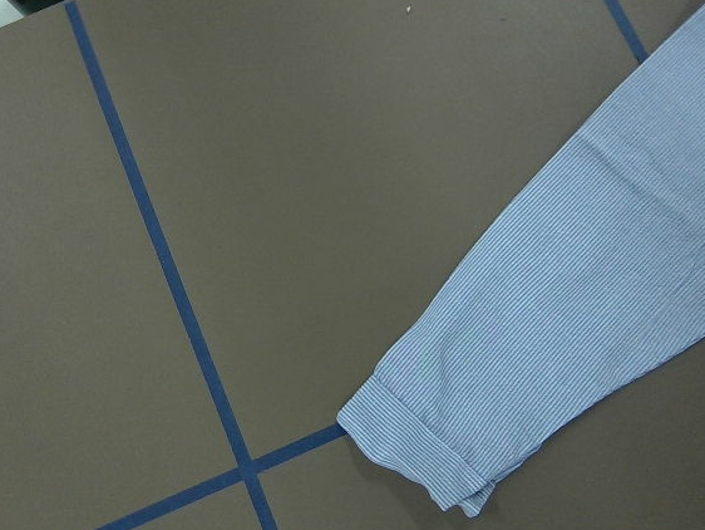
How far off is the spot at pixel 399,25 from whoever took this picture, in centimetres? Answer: 46.1 centimetres
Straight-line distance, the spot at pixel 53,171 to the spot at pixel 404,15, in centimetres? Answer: 29.9 centimetres
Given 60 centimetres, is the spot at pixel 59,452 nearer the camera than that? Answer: yes
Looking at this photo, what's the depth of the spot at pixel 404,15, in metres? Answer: 0.462 metres
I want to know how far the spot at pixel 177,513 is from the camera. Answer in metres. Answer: 0.409 metres
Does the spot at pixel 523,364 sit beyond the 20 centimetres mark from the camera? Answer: yes
